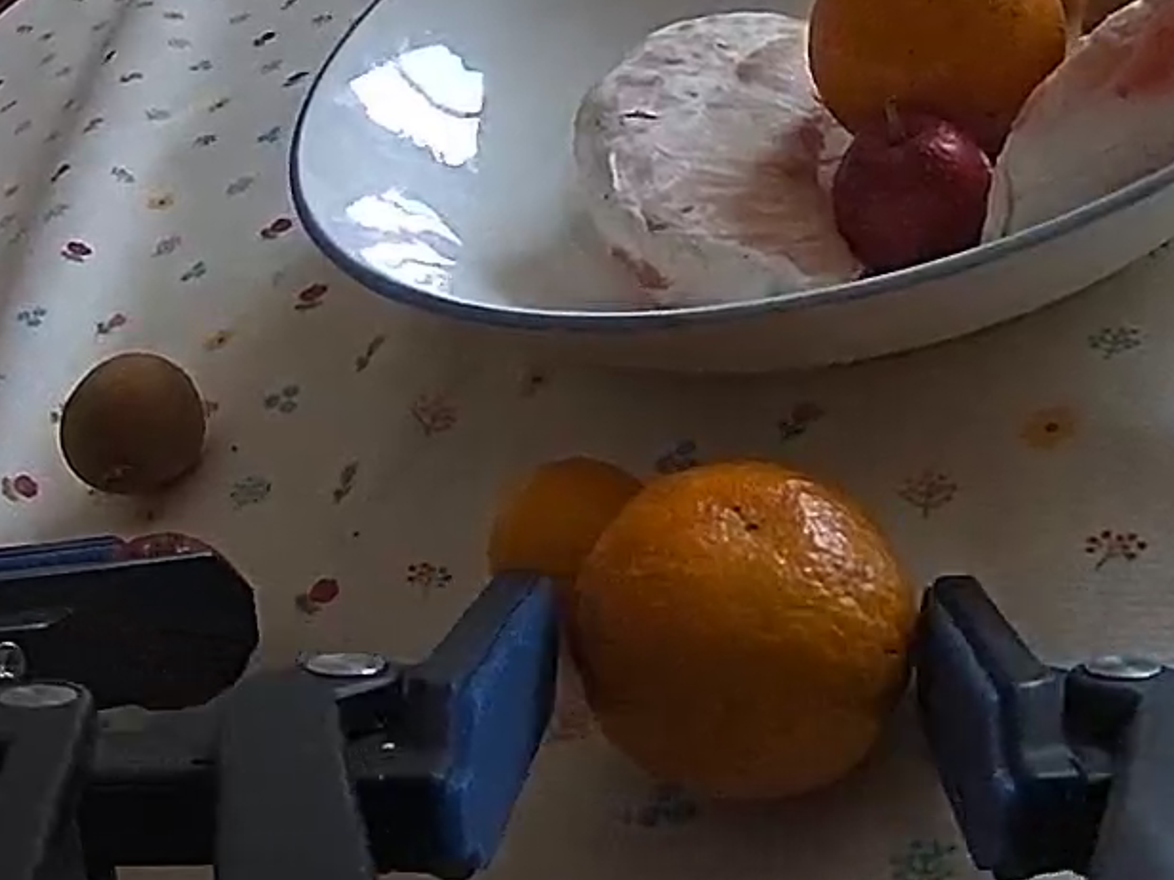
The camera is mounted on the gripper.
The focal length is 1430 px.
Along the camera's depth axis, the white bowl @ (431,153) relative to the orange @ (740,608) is farther.
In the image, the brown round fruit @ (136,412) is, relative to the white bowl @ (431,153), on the left.
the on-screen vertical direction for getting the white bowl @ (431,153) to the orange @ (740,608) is down
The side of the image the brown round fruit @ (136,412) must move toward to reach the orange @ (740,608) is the right.
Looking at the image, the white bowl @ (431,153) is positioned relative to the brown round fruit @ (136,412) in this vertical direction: up.
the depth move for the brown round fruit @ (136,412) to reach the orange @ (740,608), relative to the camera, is closer
